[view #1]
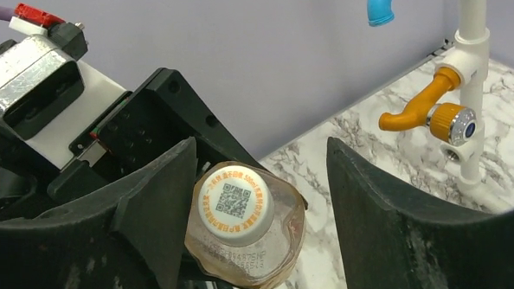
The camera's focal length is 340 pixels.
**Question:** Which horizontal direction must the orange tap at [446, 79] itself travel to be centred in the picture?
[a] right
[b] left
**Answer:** [b]

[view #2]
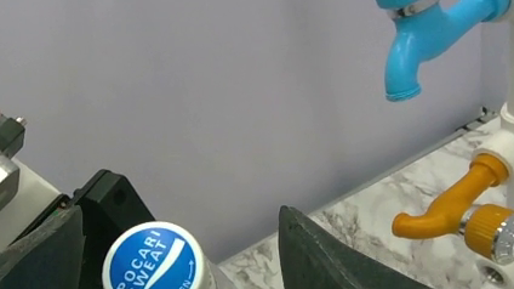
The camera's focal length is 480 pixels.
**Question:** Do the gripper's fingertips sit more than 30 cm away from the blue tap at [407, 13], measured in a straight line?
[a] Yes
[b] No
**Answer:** [b]

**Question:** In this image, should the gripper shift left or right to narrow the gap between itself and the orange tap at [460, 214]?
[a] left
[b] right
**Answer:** [b]

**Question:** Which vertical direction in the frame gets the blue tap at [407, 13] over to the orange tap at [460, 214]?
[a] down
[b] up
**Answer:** [a]

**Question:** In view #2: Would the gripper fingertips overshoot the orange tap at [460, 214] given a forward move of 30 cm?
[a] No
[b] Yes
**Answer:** [b]

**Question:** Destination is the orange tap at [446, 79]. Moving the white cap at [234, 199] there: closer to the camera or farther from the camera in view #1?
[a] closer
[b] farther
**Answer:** [b]

